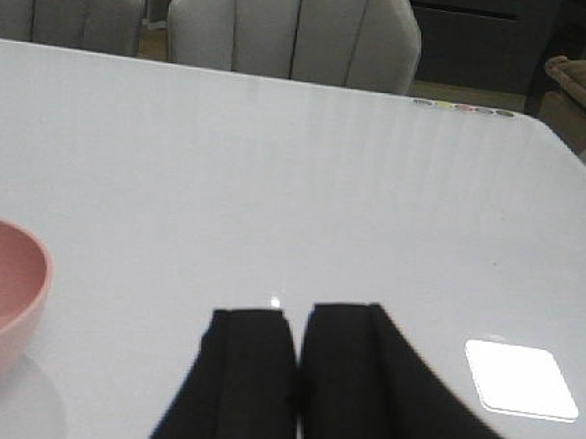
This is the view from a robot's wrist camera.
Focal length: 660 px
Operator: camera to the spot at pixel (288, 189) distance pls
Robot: 59.7 cm
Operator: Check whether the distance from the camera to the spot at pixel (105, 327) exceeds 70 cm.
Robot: no
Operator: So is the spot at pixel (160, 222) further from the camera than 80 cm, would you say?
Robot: no
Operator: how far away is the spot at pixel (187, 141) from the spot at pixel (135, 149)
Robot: 5.6 cm
